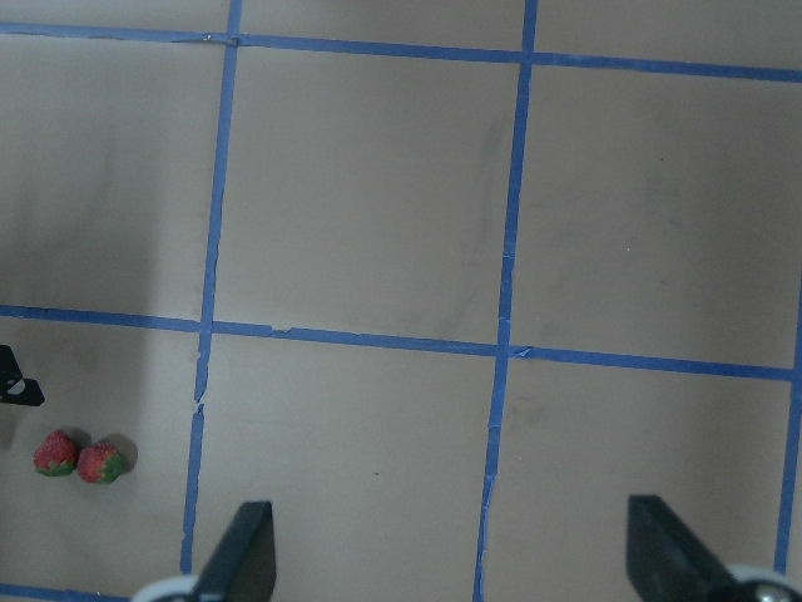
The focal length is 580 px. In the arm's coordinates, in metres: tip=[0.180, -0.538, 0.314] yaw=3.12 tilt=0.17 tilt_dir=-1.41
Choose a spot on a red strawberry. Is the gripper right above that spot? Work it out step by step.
Red strawberry: pixel (57, 454)
Going straight down, the gripper lands at: (434, 396)
Offset right in the image ≈ -0.301 m
Offset up in the image ≈ -0.039 m
Image right, in the arm's axes = (cos(yaw), sin(yaw)) = (cos(3.12), sin(3.12)) = (-1.000, 0.022)
Image up, in the arm's axes = (-sin(yaw), cos(yaw)) = (-0.022, -1.000)
Move = offset right * image right + offset up * image up = -0.301 * (-1.000, 0.022) + (-0.039) * (-0.022, -1.000) = (0.302, 0.032) m
Goal = tip + move = (0.180, -0.538) + (0.302, 0.032) = (0.482, -0.506) m
Length of the move = sqrt(0.302^2 + 0.032^2) = 0.304 m
Lined up (within 0.02 m)? 0.304 >= 0.02, so no
